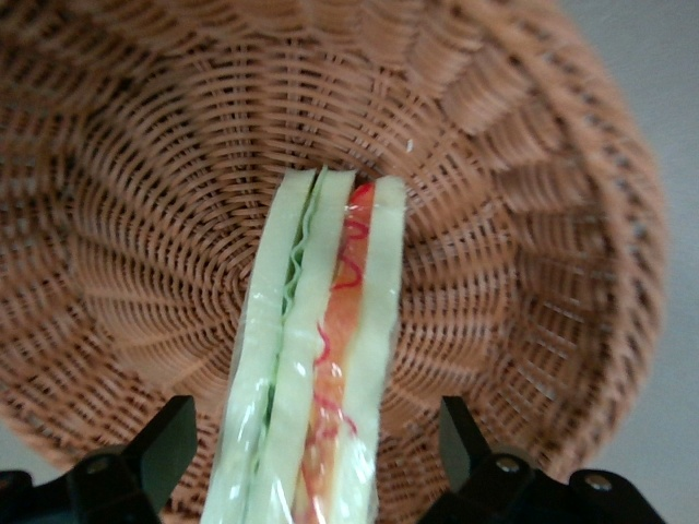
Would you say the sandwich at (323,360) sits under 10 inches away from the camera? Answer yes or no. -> Yes.
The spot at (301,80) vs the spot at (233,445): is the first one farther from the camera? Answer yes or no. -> Yes.
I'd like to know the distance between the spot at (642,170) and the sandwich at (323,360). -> ~4.3 inches.
